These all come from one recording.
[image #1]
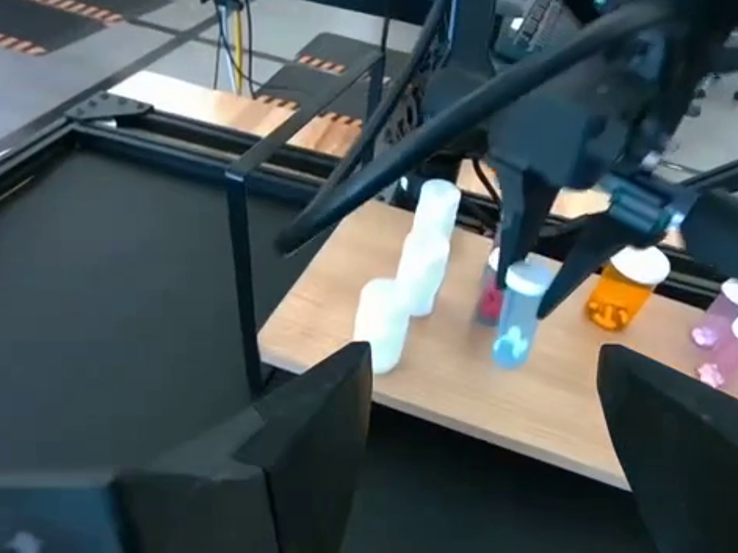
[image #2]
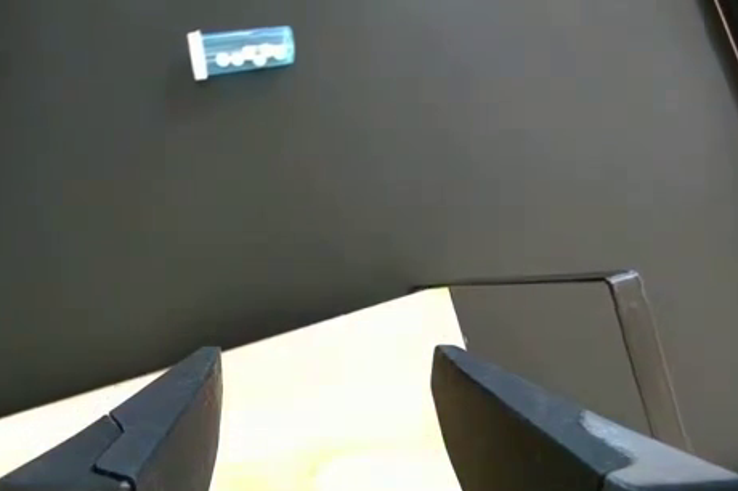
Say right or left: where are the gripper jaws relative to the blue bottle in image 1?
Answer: left
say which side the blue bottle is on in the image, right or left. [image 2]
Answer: left
